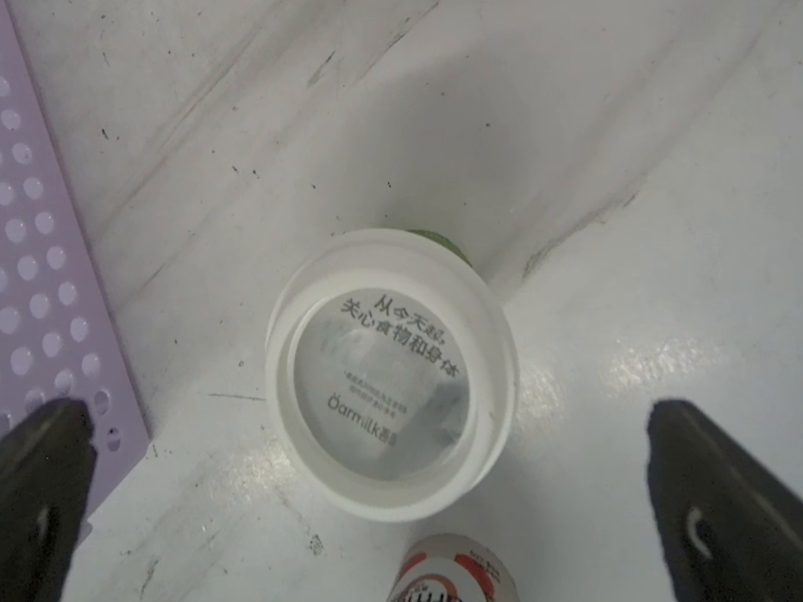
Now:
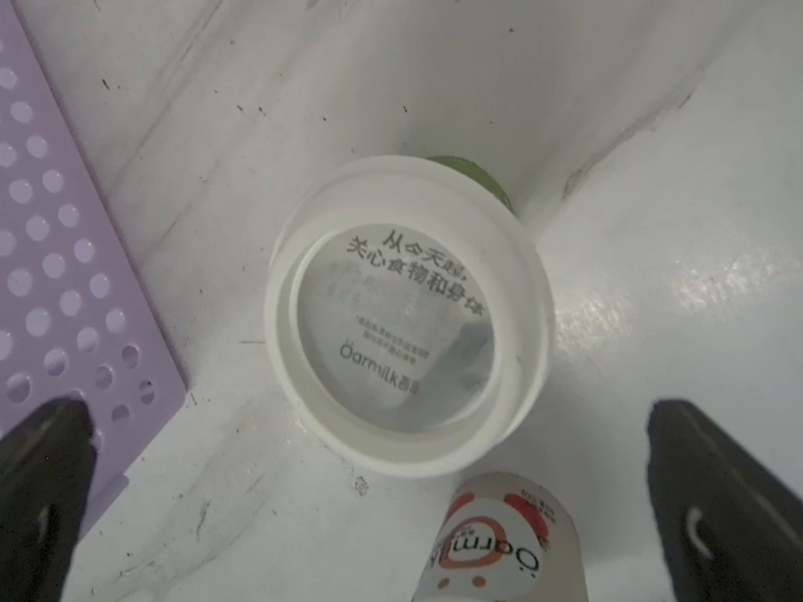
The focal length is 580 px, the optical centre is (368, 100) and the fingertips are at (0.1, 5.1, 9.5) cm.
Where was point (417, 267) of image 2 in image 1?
[401, 330]
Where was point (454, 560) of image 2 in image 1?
out of view
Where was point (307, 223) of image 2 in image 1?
[311, 284]
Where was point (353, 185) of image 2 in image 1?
[353, 252]
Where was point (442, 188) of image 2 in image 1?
[431, 260]
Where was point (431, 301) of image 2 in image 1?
[412, 361]
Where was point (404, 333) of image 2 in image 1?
[386, 389]
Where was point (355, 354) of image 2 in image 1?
[341, 406]
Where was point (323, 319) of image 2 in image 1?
[314, 372]
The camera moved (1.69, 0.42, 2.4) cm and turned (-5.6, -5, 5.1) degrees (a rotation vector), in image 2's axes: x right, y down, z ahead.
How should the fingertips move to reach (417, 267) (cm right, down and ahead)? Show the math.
Match in image 1: (401, 330)
Lens distortion: small
Without the rotation = (401, 330) rotated by (5.6, 5, -5.1) degrees = (468, 263)
Parallax in x = 468 − 417 = 51 px
Pixels from centre = 468 − 368 = 100 px
Depth = (focal length × move right − pixels from centre × move ahead) ÷ parallax = (580 × 1.69 − 100 × 2.4) ÷ 51 = (980.2 − 240) ÷ 51 = 740.2 ÷ 51 = 14.5 cm
Right of the camera ≈ 1.2 cm
Down from the camera ≈ 3.9 cm
From the fingertips = (right, down, depth) − fingertips = (1.2, 3.9, 14.5) − (0.1, 5.1, 9.5) = (1.1, -1.2, 5.0) cm
Is that point where the fingertips would close? no
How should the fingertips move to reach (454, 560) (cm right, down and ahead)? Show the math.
Match in image 1: out of view, so can't triangulate
Estimated depth ≈ 17.5 cm
Right of the camera ≈ 2.6 cm
Down from the camera ≈ 13.0 cm
From the fingertips = (right, down, depth) − fingertips = (2.6, 13.0, 17.5) − (0.1, 5.1, 9.5) = (2.5, 7.9, 8.0) cm
Is that point where the fingertips would close? no
